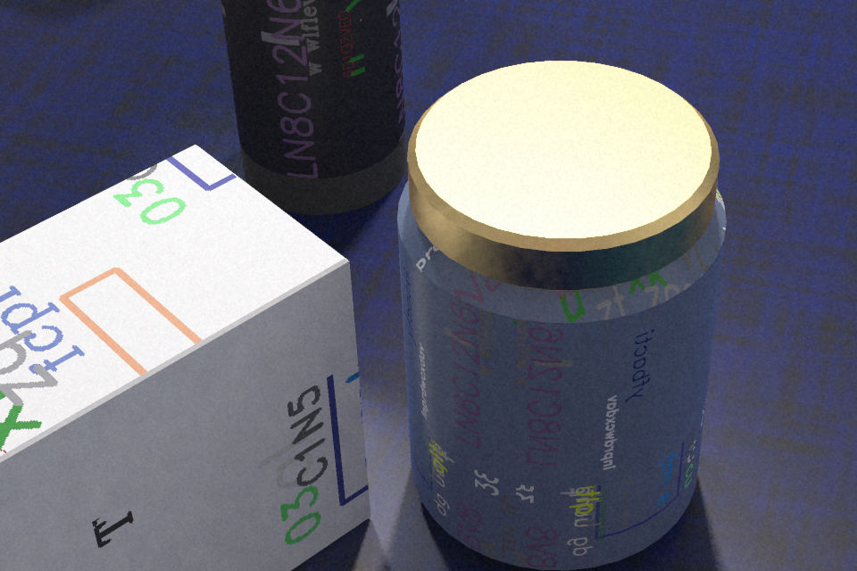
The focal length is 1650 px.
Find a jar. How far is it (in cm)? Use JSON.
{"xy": [559, 310], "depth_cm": 36.2}
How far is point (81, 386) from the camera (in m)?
0.351
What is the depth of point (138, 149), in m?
0.567
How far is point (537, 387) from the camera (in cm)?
37.6
